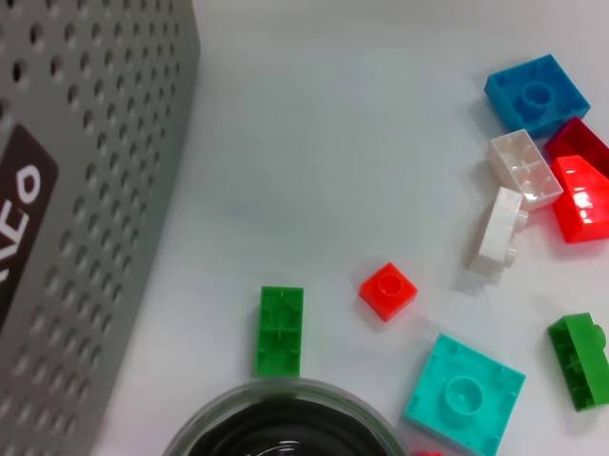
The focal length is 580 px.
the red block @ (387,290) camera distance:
21.5 centimeters
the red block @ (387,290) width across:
1.7 centimeters
